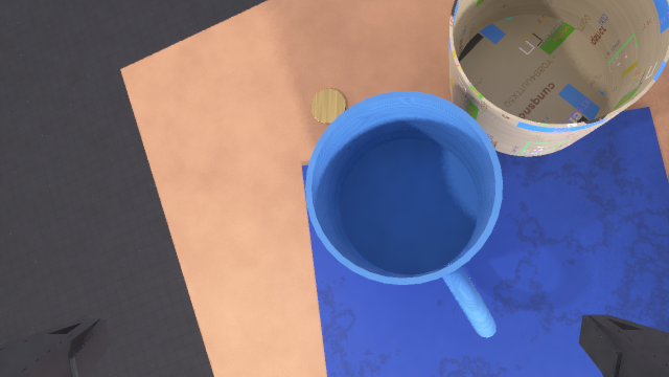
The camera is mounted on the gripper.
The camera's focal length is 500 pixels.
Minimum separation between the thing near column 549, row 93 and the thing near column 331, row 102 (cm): 6.7 centimeters
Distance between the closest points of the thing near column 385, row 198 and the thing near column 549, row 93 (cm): 1.1 centimeters
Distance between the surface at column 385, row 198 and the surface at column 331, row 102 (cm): 7.4 centimeters
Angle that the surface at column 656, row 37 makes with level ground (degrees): 88 degrees
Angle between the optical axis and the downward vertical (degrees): 14 degrees
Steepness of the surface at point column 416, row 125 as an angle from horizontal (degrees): 90 degrees
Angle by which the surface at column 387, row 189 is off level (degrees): 0 degrees
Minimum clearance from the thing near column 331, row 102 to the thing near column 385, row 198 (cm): 2.8 centimeters
